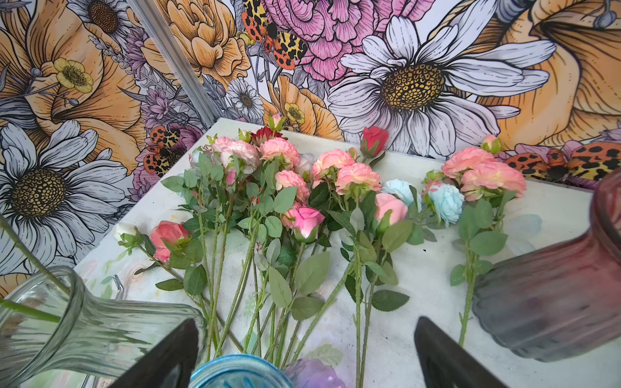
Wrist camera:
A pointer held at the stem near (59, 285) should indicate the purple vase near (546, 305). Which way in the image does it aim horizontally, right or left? right
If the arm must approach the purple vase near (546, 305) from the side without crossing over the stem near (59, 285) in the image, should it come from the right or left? right
